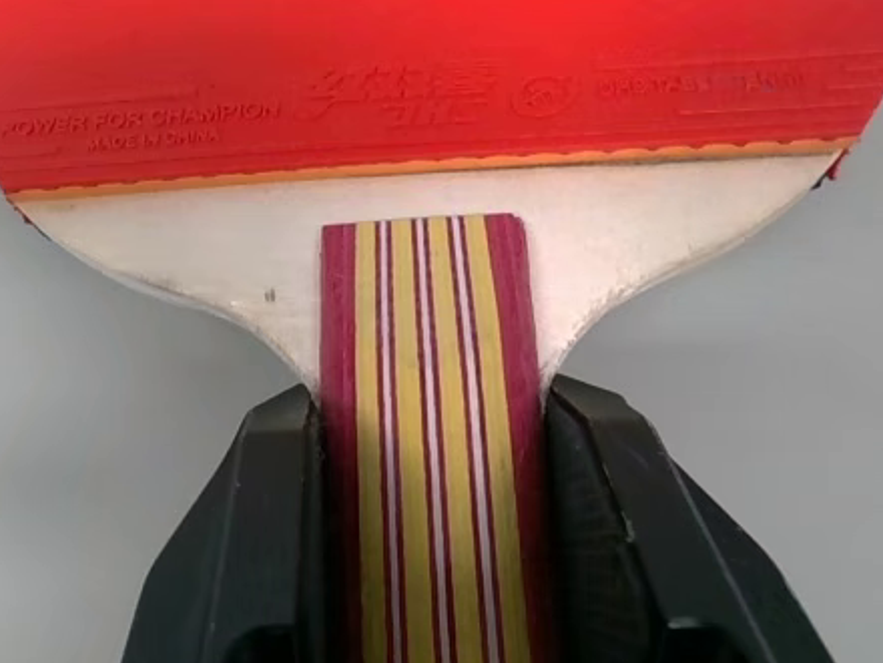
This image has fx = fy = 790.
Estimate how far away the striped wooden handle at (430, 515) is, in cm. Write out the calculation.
Physical size ≈ 2.0 cm
Edges: (342, 519), (543, 511)
Apparent size = √((543 - 342)² + (519 - 511)²) = 201 px
Distance = focal length × physical size / apparent size = 790 × 2.0 / 201 = 7.9 cm
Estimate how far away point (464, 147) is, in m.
0.100
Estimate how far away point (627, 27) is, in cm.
10.2
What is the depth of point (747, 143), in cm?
9.9
